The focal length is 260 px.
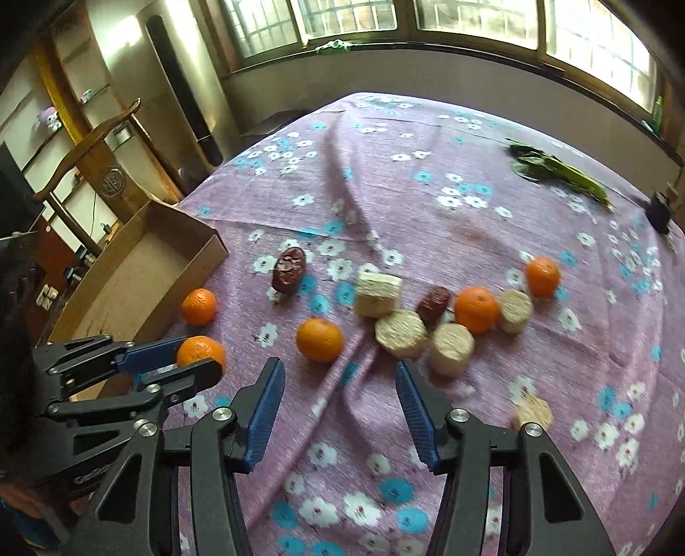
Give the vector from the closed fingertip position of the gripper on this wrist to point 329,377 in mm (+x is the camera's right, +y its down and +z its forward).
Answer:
(-7, 17, 35)

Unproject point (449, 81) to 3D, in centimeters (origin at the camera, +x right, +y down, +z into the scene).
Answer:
(46.6, -89.7, 75.6)

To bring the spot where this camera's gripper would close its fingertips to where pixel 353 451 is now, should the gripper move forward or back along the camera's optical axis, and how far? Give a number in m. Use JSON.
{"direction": "forward", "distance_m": 0.021}

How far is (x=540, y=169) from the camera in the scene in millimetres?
255

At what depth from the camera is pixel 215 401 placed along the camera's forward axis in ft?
0.61

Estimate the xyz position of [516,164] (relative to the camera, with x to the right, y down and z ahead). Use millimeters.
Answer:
(256, -188, 281)

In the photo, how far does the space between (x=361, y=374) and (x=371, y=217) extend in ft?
0.54

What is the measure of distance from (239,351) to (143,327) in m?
0.11

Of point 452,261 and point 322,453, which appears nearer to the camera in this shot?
point 322,453

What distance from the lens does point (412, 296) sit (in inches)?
8.07

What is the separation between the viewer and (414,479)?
0.13 meters

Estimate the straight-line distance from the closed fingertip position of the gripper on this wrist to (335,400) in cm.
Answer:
5.0

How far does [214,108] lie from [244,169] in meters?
1.57

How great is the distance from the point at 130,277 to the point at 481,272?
42.1 centimetres

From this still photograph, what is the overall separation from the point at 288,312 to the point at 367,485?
0.15m

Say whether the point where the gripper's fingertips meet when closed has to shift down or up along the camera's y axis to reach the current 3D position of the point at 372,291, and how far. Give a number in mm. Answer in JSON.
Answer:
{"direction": "up", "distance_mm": 39}

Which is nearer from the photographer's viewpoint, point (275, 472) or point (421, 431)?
point (421, 431)

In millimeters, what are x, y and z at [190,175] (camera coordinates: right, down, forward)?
(-1221, -982, 1754)

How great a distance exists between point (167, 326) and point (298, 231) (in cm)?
17.4

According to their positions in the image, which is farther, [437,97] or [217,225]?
[437,97]

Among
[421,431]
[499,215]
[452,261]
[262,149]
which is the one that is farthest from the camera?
[262,149]

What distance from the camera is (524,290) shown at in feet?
0.61

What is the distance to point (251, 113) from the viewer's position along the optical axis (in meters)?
1.50

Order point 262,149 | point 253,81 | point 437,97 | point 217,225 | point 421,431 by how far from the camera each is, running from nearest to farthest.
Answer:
point 421,431
point 217,225
point 262,149
point 437,97
point 253,81

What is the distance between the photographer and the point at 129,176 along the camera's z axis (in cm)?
56.4

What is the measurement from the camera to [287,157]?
37.8cm

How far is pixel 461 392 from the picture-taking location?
0.516 feet
